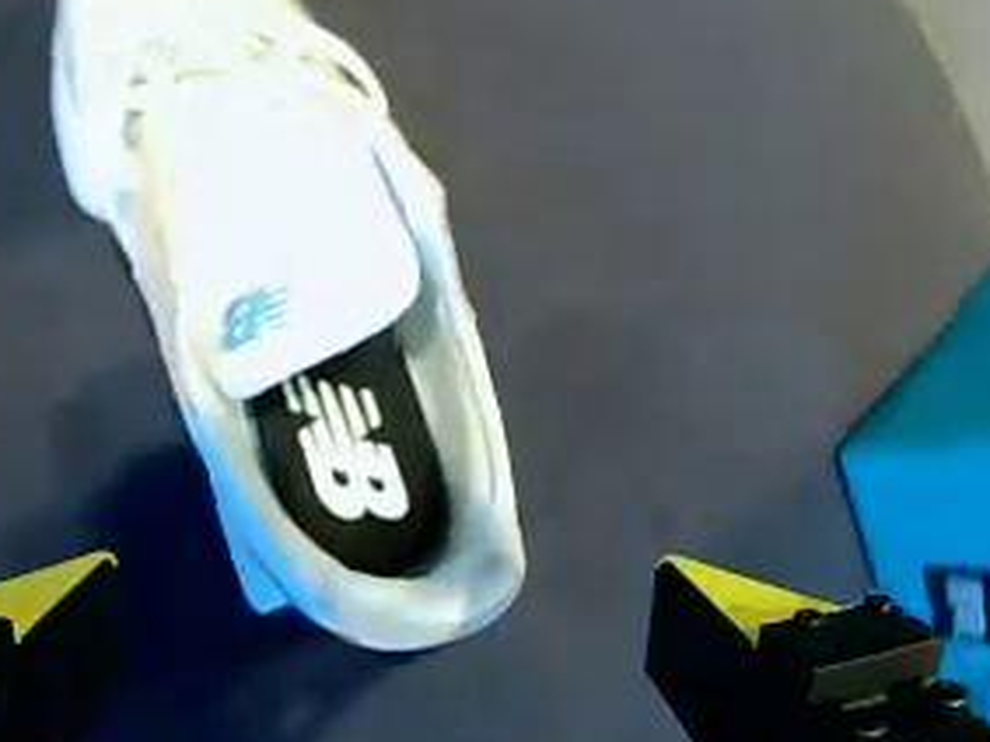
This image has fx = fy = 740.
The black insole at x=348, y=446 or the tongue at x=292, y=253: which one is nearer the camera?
Closer: the tongue
